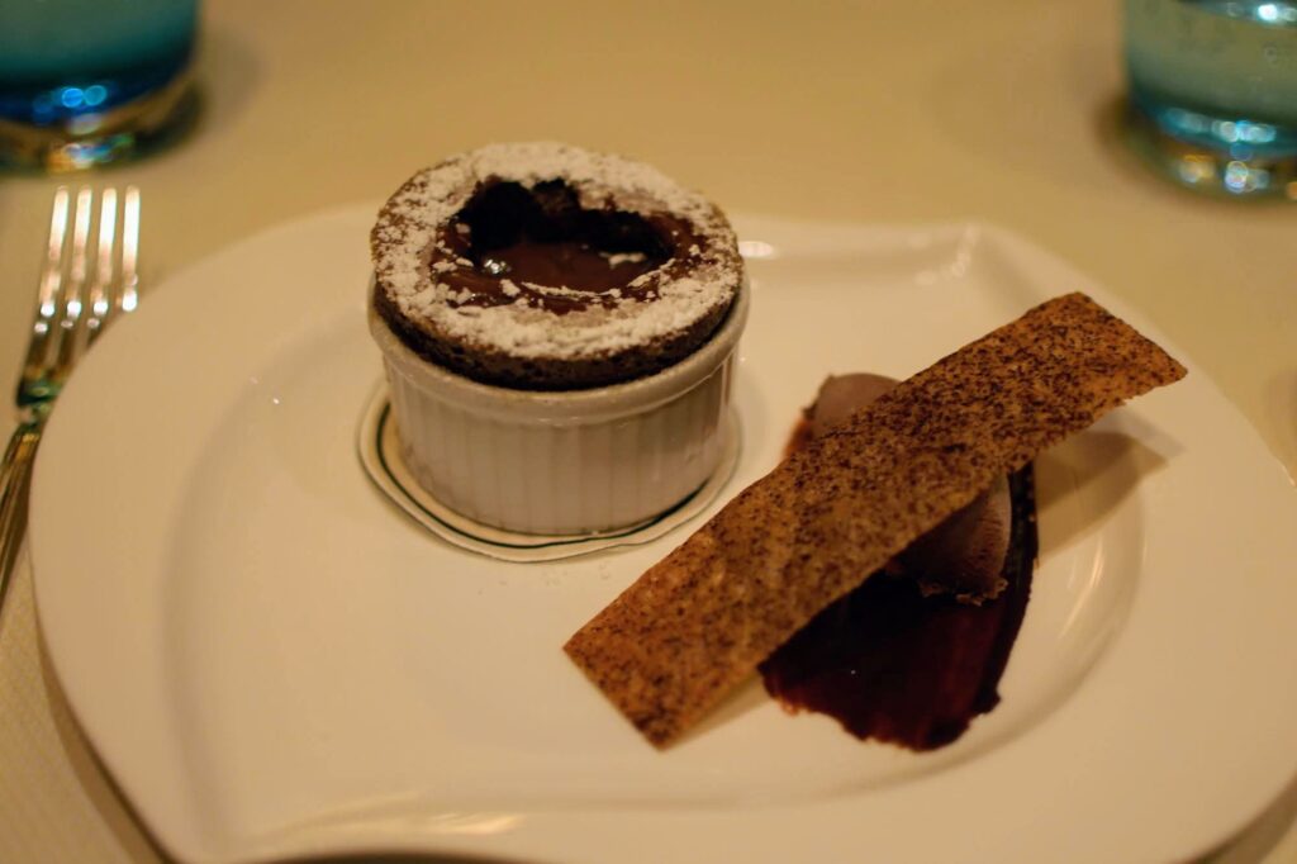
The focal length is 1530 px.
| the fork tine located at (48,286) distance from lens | 37.2 centimeters |
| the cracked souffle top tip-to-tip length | 7.8 centimeters |
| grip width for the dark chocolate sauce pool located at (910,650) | 5.6 centimeters |
